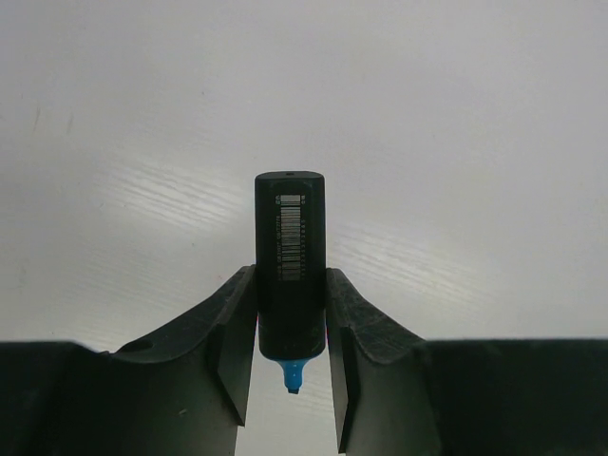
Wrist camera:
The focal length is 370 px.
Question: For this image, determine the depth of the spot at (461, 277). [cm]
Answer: 30.0

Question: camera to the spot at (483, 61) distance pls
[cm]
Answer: 30.0

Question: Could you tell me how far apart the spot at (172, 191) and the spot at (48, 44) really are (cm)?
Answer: 12.7

